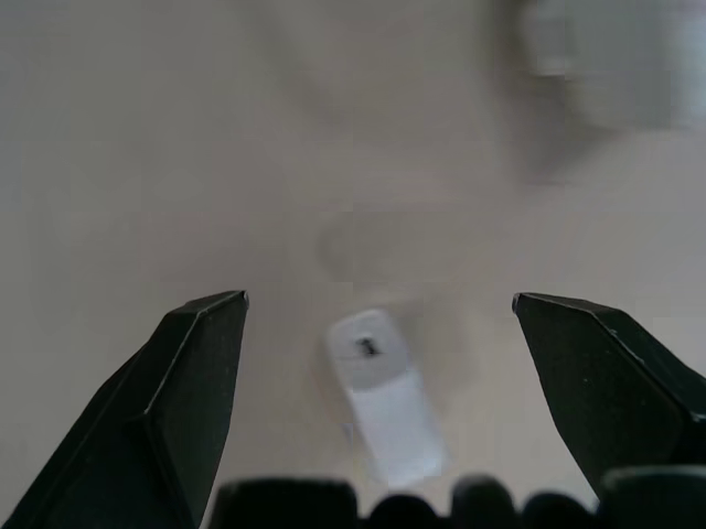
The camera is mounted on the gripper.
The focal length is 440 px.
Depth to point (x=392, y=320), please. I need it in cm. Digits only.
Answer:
15.4
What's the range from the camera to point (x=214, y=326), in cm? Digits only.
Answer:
8.2
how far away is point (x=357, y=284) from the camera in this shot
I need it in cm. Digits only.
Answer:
14.8
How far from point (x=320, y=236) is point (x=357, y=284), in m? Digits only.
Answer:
0.022
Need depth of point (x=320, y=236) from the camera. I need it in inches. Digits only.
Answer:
5.5
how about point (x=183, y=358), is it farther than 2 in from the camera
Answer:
yep
